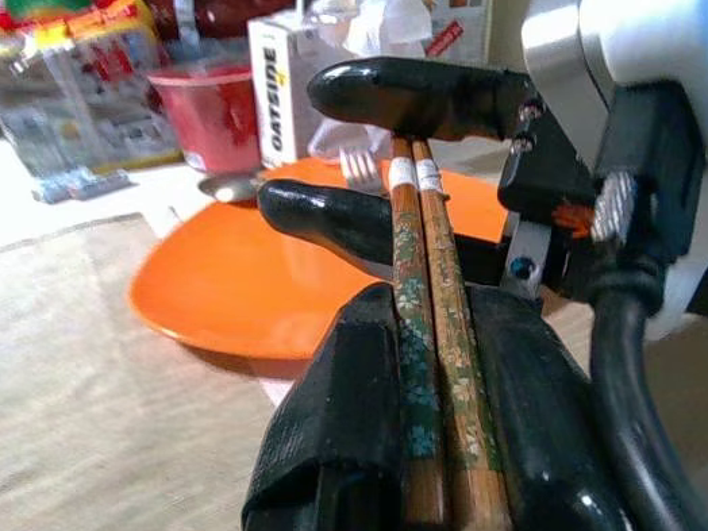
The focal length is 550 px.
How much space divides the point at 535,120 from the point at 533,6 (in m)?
0.044

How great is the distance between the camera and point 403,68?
0.176 meters

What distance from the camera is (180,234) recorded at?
1.178 feet

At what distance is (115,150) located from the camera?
511mm

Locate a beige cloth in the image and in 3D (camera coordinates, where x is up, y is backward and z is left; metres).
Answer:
[56,388], at (-0.056, -0.258, 0.136)

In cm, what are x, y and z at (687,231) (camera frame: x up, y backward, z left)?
(0.5, -7.4, -4.7)

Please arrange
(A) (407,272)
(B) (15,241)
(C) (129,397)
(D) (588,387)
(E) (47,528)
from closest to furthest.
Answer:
1. (D) (588,387)
2. (A) (407,272)
3. (E) (47,528)
4. (C) (129,397)
5. (B) (15,241)

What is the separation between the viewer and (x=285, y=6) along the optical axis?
538 millimetres

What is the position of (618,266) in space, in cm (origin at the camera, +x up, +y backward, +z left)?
(0.0, -6.5, -3.2)

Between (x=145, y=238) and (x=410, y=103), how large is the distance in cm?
26.7

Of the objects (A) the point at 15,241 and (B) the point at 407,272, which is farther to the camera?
(A) the point at 15,241

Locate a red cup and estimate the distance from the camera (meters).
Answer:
[208, 112], 0.458 meters

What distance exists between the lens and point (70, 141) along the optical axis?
1.638 feet

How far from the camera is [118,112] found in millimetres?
497

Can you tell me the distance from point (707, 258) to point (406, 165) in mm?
78

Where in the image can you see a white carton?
(283,79)

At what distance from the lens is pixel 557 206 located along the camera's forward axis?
12.3 cm

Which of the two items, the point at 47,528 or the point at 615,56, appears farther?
the point at 47,528

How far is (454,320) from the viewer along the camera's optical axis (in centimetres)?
7.7

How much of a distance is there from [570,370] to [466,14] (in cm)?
53.2
